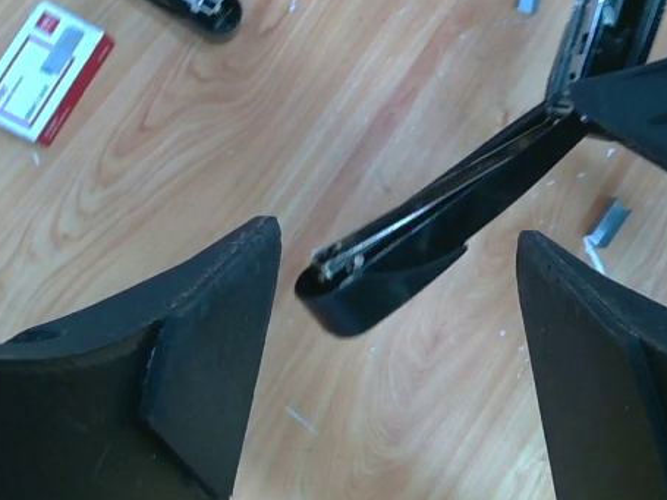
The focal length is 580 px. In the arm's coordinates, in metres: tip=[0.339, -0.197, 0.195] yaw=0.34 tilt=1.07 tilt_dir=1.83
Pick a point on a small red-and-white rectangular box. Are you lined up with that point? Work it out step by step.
Small red-and-white rectangular box: pixel (41, 78)
Spot straight below the gripper: (373, 246)
Error right in the image ≈ -0.167 m
Error up in the image ≈ 0.086 m
Image right, in the arm's axes = (cos(yaw), sin(yaw)) = (cos(0.34), sin(0.34)) = (0.943, 0.333)
Image up, in the arm's axes = (-sin(yaw), cos(yaw)) = (-0.333, 0.943)
Move = error right × image right + error up × image up = -0.167 × (0.943, 0.333) + 0.086 × (-0.333, 0.943) = (-0.186, 0.025) m
New position = tip + move = (0.339, -0.197) + (-0.186, 0.025) = (0.153, -0.172) m
Distance to move = √((-0.186)² + 0.025²) = 0.188 m
Lined up (within 0.02 m)? 0.188 ≥ 0.02, so no
